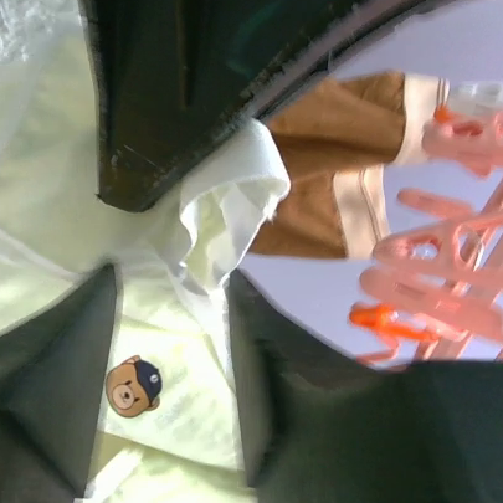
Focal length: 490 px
Should the end effector go left or right so it's aligned with the small bear-face emblem at (x=131, y=385)? -> For alignment with the small bear-face emblem at (x=131, y=385), the direction of travel is left.
